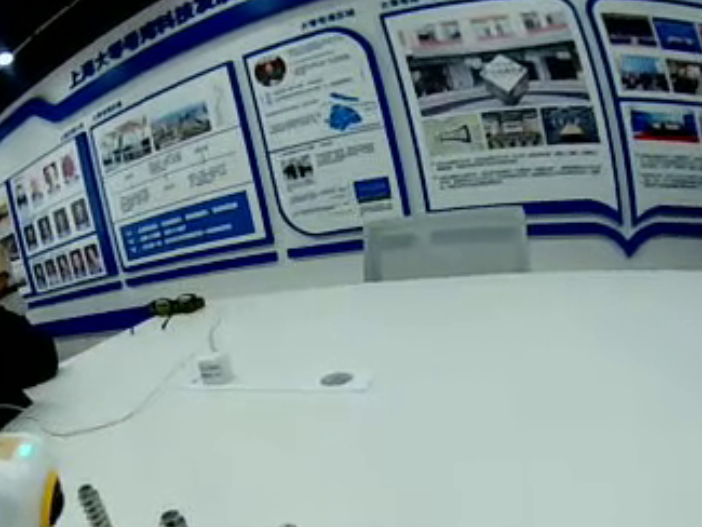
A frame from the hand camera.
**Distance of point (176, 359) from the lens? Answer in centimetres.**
73

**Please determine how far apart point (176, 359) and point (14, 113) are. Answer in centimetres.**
356

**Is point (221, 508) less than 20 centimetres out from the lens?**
Nope

